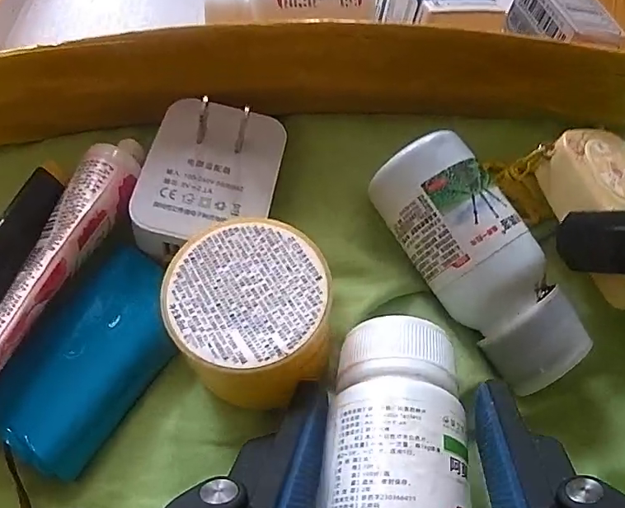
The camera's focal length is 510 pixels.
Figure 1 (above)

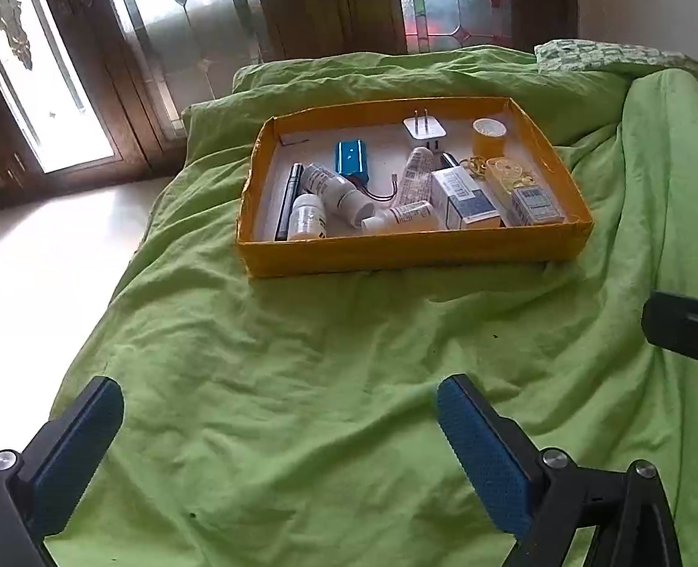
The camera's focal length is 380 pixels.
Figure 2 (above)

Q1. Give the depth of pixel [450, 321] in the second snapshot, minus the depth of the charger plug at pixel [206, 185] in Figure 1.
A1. 137 mm.

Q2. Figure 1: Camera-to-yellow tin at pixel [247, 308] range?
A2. Approximately 113 mm.

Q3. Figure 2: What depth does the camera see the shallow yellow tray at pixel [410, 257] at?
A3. Approximately 299 mm.

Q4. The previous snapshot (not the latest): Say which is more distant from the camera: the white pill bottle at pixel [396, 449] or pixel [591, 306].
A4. Pixel [591, 306].

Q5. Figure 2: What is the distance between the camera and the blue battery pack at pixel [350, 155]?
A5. Approximately 384 mm.

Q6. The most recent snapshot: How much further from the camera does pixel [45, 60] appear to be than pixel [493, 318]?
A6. Approximately 653 mm.

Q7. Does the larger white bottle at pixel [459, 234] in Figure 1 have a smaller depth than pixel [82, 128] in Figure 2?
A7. Yes.

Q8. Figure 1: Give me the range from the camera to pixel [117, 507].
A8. Approximately 111 mm.

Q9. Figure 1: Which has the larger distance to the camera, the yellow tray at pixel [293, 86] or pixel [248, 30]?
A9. The yellow tray at pixel [293, 86].

